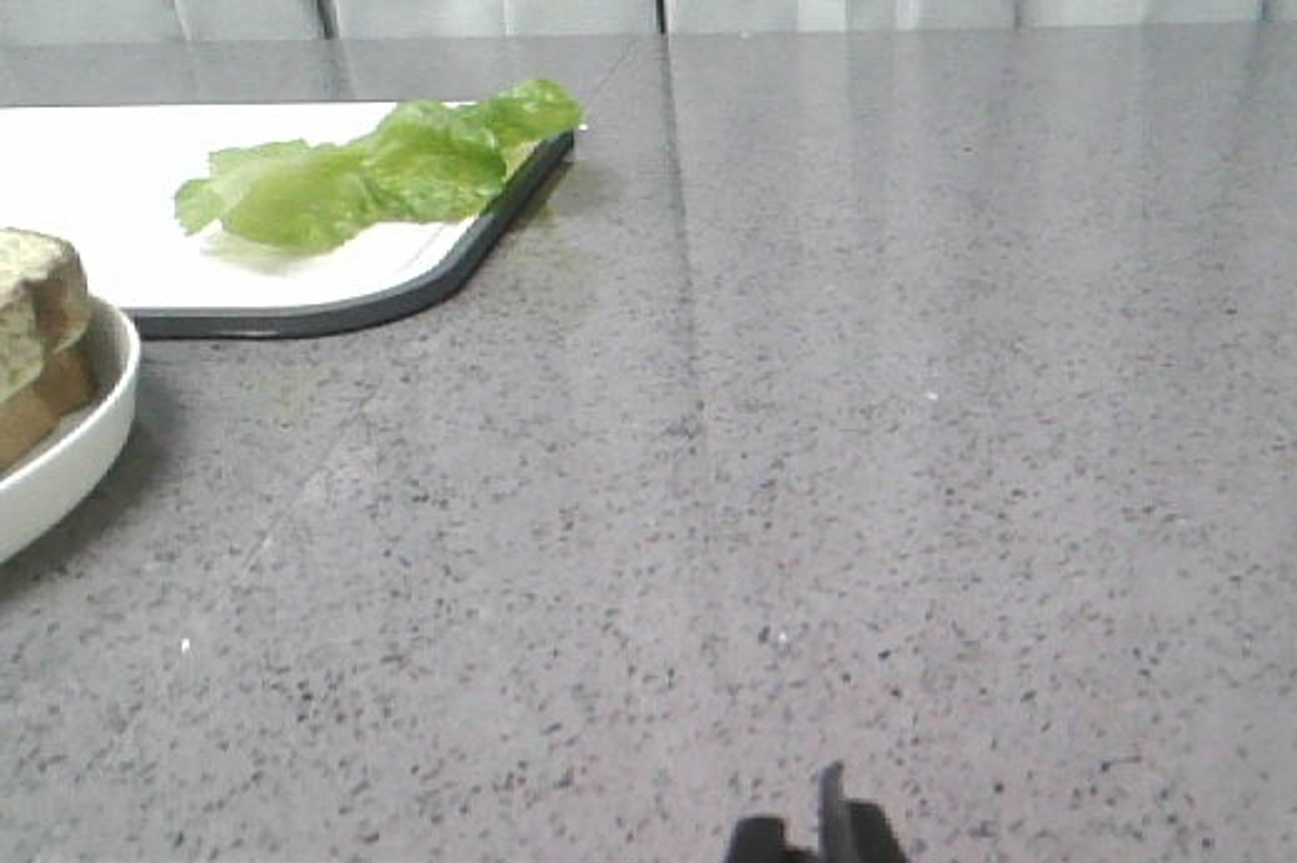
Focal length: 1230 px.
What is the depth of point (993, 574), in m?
0.252
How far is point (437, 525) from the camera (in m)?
0.273
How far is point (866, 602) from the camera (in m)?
0.245
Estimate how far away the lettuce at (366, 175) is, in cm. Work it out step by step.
Physical span ~ 13.6 cm
Endpoints: (179, 219), (572, 128)
Span in pixels = sqrt((572 - 179)**2 + (219 - 128)**2) = 403 px
Depth = focal length * physical span / span in pixels = 1230 * 13.6 / 403 = 41.5 cm
